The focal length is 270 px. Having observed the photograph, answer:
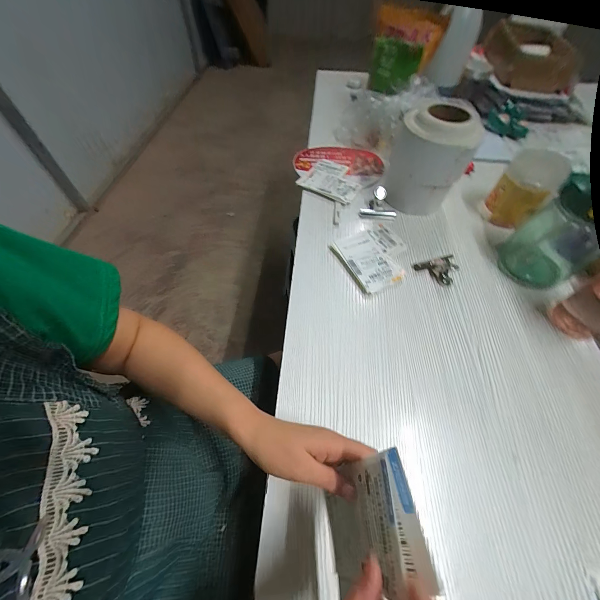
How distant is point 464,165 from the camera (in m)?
0.511

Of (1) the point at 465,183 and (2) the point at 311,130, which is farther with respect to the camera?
(2) the point at 311,130

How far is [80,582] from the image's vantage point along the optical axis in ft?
0.604

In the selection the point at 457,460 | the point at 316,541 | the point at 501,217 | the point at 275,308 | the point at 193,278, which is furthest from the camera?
the point at 193,278

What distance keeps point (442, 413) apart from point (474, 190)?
1.806 ft

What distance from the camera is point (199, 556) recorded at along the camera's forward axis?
1.175 feet

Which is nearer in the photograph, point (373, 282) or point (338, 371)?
point (338, 371)

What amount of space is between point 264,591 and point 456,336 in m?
0.407

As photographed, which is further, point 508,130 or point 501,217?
point 508,130

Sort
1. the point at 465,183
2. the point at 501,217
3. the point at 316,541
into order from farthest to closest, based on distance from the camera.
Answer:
1. the point at 465,183
2. the point at 501,217
3. the point at 316,541

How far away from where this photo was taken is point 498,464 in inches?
13.34

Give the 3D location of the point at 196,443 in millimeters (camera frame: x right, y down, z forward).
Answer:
(-157, 219, 412)

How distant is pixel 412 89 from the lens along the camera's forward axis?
656 millimetres

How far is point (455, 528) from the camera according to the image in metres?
0.302

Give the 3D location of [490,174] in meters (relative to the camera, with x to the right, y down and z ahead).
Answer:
(0.463, -0.304, 0.659)

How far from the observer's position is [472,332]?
44.7 cm

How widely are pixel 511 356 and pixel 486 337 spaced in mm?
42

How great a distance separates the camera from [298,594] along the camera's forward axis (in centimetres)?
27.1

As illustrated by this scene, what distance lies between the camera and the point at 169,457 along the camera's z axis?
0.365 meters

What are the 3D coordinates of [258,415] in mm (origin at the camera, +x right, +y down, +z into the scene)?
(-43, 121, 283)

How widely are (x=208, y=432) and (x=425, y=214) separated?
2.045 ft

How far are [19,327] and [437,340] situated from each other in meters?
0.476

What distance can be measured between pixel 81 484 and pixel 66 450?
1.18 inches
